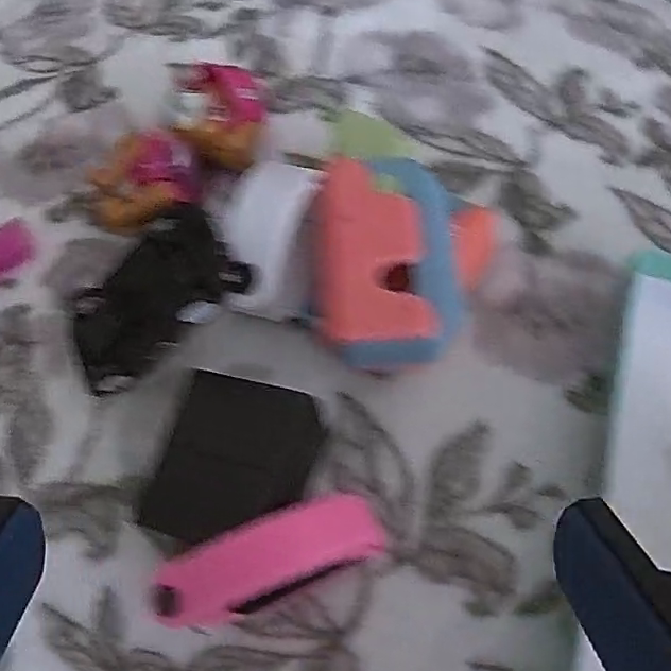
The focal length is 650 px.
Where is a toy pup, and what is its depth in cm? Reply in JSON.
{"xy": [218, 113], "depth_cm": 24.2}
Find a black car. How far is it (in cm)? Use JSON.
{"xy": [176, 276], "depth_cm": 18.8}
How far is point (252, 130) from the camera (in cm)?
24.6
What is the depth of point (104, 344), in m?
0.20
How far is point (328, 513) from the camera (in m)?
0.16
